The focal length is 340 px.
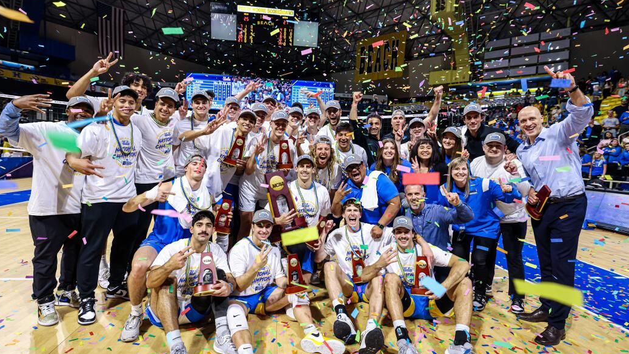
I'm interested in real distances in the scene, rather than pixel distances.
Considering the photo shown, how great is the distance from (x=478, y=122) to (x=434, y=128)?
843 mm

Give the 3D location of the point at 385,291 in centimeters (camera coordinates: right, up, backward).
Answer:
(59, -95, -281)

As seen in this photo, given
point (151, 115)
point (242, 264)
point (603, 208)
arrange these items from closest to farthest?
point (242, 264)
point (151, 115)
point (603, 208)

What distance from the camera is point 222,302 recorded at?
2.60m

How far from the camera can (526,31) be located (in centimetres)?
1823

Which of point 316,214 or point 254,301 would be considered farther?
point 316,214

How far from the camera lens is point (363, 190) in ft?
11.9

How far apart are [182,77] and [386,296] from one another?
2180cm

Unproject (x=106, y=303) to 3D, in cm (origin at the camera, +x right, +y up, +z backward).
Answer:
(-200, -122, -320)

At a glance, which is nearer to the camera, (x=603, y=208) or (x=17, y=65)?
(x=603, y=208)

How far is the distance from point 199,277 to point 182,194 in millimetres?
871

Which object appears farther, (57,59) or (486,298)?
(57,59)

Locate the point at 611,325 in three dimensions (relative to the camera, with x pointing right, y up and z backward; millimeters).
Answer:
(2787, -1398, -3248)

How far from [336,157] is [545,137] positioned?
203cm

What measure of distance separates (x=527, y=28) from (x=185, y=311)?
70.1 ft

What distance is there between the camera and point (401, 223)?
2998 millimetres

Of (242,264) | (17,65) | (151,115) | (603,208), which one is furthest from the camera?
(17,65)

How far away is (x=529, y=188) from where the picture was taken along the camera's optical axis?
3.19 m

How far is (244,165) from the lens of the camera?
12.0ft

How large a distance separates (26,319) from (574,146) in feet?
16.1

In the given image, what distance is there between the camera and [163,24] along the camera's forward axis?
60.6 ft

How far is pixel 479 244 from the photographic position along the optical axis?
3.38m

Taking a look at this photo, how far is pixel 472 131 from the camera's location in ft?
13.7
